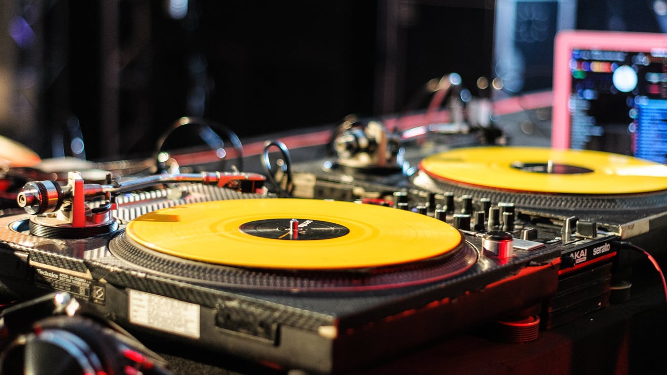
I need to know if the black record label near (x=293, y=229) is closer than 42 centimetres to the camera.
No.
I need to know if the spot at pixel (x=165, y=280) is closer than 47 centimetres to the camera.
No.
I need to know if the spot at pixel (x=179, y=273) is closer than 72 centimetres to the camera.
No.
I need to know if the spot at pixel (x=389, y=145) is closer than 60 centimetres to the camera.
No.
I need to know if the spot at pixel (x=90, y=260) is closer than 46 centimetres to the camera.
No.
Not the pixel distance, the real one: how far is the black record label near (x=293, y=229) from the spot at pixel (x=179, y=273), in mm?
133
